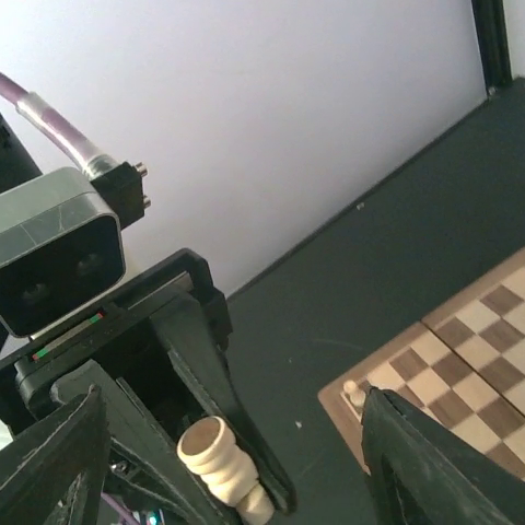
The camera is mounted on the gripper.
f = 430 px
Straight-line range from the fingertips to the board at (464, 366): 40.9 cm.
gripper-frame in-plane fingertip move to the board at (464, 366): 23.2 cm to the right, 20.5 cm down.
